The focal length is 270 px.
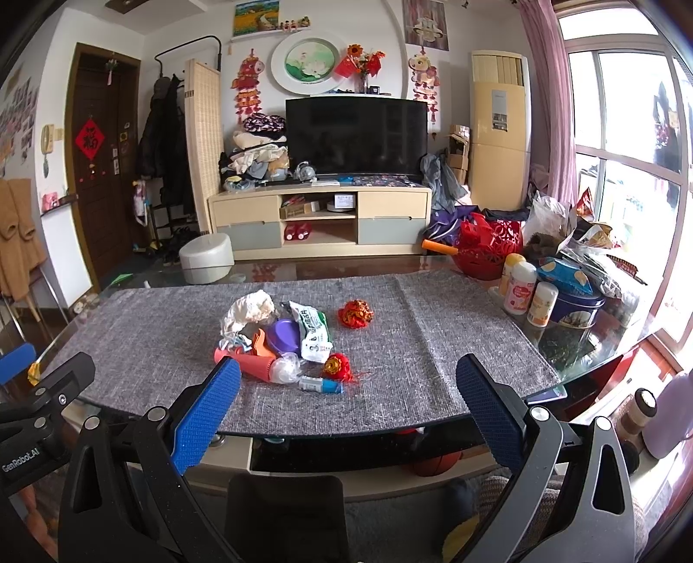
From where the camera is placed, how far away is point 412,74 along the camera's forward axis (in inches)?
64.64

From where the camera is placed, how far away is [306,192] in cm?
161.6

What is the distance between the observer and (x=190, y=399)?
2.93 inches

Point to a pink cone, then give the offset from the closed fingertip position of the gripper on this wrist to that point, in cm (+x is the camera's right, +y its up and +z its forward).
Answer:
(247, 364), offset (-14.0, -7.5, 21.8)

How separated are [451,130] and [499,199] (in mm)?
657

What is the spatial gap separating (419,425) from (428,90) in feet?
7.76

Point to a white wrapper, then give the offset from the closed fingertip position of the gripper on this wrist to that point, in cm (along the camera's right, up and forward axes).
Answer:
[314,331], offset (-5.0, -3.6, 28.1)

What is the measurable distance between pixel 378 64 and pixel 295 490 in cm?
236.1

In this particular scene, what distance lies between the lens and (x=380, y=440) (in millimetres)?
439

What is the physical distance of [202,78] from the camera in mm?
1188

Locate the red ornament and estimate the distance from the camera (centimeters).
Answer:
(338, 366), 35.3 centimeters

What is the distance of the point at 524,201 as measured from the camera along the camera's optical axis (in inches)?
63.77

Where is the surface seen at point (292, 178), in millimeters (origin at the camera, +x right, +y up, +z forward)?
(-396, 795, 1848)

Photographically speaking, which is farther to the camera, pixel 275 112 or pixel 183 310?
pixel 275 112

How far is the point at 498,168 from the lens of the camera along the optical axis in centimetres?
161.0

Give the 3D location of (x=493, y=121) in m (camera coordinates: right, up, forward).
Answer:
(1.093, 1.212, 1.485)

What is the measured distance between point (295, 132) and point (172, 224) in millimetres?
1309

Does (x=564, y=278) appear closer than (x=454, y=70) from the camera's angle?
Yes

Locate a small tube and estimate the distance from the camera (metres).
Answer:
(321, 384), 0.336 metres

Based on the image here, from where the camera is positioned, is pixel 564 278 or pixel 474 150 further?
pixel 474 150

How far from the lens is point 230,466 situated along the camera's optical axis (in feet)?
1.19
